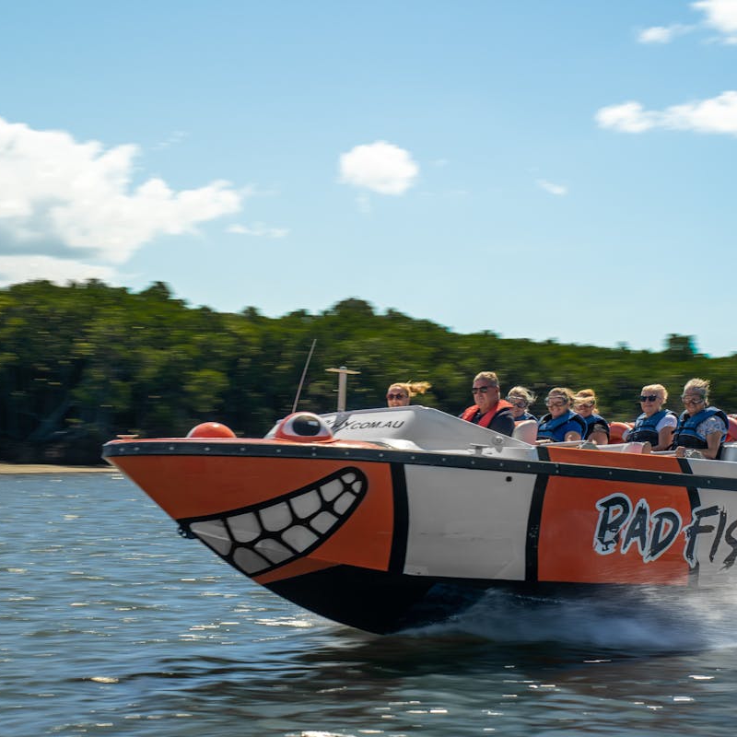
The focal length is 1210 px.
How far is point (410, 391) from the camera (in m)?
10.086
